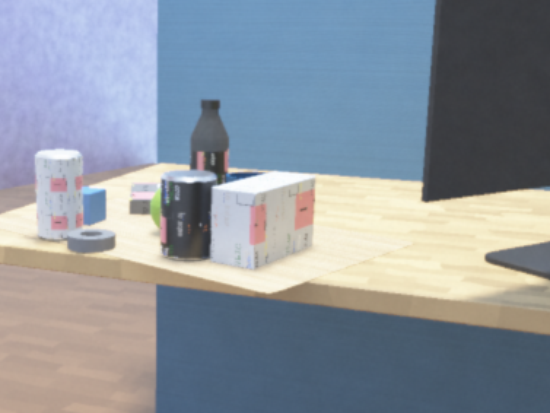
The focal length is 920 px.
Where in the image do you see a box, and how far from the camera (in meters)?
(261, 219), 1.160 meters

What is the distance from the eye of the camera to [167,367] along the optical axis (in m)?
2.121

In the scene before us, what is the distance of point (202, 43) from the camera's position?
1959mm

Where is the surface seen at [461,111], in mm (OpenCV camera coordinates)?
(202, -103, 1046)

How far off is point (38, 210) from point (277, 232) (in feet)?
1.131

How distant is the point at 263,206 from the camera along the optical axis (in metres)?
1.159

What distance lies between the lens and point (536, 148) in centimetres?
113.7

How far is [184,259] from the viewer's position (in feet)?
3.869

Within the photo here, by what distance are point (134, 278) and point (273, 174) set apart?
245mm

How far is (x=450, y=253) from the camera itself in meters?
1.284

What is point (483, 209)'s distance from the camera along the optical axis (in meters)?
1.605

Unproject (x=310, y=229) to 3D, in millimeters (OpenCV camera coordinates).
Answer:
(47, 32, 1283)

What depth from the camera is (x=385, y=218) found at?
4.945 ft

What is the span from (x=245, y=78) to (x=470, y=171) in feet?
3.095

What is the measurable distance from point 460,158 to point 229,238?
29.8 centimetres

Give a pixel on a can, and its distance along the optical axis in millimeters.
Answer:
[186,215], 1168 millimeters
